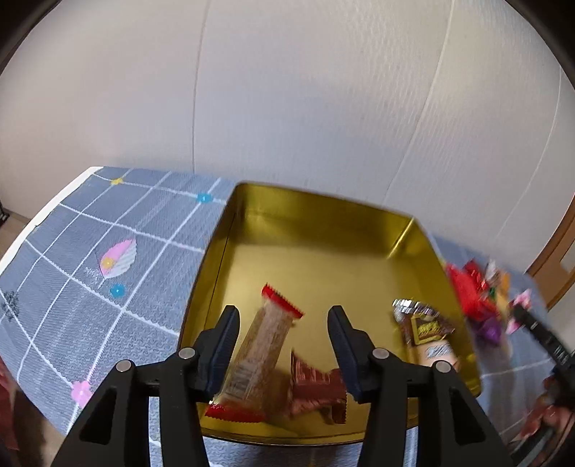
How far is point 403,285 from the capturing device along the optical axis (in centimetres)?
27.2

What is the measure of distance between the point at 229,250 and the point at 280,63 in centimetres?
30.7

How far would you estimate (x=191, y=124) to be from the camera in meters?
0.360

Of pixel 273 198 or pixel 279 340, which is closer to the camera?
pixel 279 340

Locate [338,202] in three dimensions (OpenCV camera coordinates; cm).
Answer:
(7.3, -4.5, 30.8)

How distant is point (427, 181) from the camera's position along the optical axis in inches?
14.76

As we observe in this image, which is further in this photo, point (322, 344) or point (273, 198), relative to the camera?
point (273, 198)

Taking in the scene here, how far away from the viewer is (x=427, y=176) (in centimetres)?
36.9

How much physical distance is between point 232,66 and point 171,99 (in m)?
0.138

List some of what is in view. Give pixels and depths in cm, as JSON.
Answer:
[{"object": "grey checked tablecloth", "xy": [107, 251], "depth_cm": 21.7}, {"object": "brown-and-silver packet", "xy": [425, 331], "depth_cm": 18.5}, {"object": "brown wrapper", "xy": [317, 388], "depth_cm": 13.1}]

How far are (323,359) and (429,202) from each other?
398mm

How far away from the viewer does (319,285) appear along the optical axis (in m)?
0.249

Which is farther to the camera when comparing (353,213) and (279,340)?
(353,213)

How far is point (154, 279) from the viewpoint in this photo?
208 mm

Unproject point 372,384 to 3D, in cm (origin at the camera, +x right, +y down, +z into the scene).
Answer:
(3.0, 5.2, 5.9)

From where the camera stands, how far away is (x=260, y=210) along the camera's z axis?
31.7 cm

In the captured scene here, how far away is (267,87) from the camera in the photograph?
0.312 m

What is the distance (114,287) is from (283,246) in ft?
0.710
